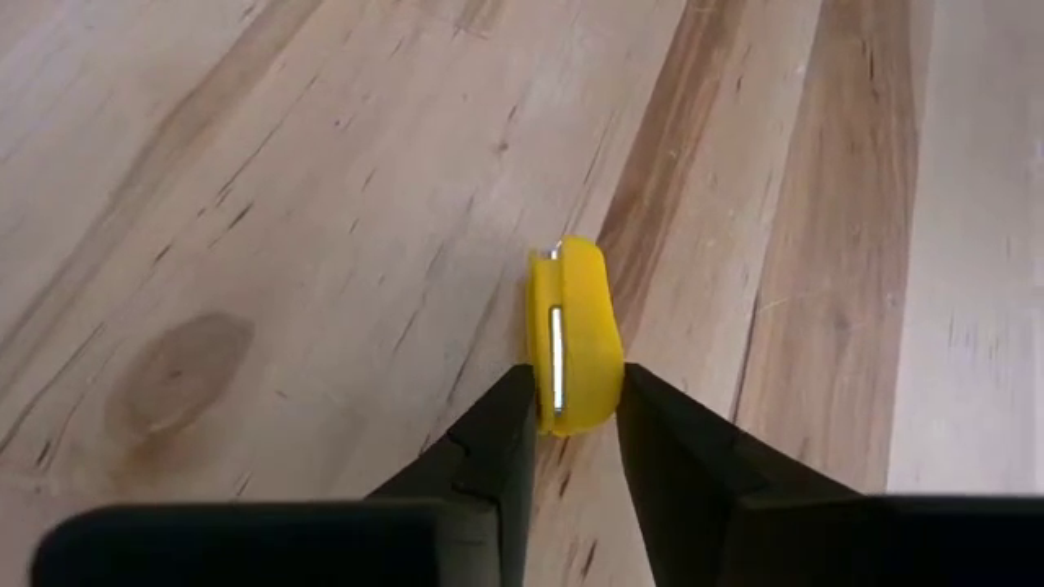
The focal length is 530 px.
1. I want to know how far the small yellow stapler at (568, 357) is from the camera. (in inches)
3.9 inches
2. I'd like the real length of the small yellow stapler at (568, 357), please. (in inches)
1.5 inches
3. Looking at the small yellow stapler at (568, 357), how wide is it, in inches?
0.7 inches
